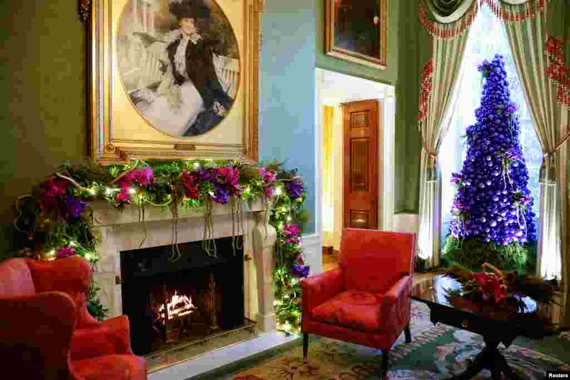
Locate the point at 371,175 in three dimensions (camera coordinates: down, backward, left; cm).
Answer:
(-21, -596, -123)

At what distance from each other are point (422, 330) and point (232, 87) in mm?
2709

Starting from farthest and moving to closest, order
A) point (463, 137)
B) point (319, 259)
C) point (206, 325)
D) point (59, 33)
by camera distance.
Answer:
point (463, 137), point (319, 259), point (206, 325), point (59, 33)

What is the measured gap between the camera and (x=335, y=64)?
191 inches

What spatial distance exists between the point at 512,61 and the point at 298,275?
381cm

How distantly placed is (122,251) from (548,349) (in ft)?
11.0

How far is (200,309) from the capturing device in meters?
3.43

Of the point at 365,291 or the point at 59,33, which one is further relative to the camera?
the point at 365,291

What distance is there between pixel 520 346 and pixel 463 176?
7.73 feet

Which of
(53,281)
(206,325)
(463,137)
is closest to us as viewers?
(53,281)

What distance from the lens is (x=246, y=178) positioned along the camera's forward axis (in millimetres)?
3277

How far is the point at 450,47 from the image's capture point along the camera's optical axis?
17.9ft

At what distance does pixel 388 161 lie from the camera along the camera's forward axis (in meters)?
5.78

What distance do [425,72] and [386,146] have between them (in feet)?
3.71

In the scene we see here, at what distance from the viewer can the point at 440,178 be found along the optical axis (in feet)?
18.6

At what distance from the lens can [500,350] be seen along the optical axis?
10.8 ft

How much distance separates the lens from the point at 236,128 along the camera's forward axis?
352 centimetres

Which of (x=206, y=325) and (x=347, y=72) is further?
(x=347, y=72)

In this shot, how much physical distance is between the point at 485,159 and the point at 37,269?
465 cm

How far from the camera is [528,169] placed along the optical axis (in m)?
5.02

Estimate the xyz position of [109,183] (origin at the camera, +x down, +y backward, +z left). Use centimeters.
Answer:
(-4, -262, 110)

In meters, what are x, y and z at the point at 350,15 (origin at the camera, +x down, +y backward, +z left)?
(-2.08, -4.96, -0.79)

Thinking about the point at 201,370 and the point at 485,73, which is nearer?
the point at 201,370
